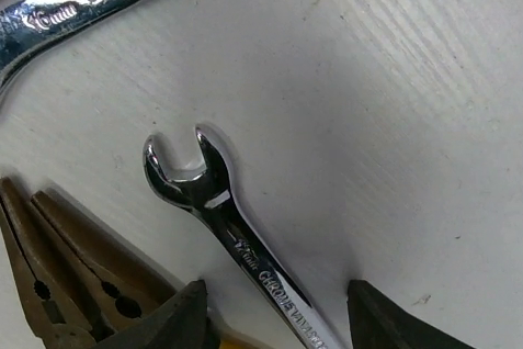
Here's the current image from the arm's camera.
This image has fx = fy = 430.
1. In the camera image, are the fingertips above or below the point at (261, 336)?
above
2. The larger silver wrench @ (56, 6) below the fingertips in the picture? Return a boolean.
false
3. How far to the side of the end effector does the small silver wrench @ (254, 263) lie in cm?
left: 0.7 centimeters
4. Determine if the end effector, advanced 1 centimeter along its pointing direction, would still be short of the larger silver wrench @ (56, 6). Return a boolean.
true
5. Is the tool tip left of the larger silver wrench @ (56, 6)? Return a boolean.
false
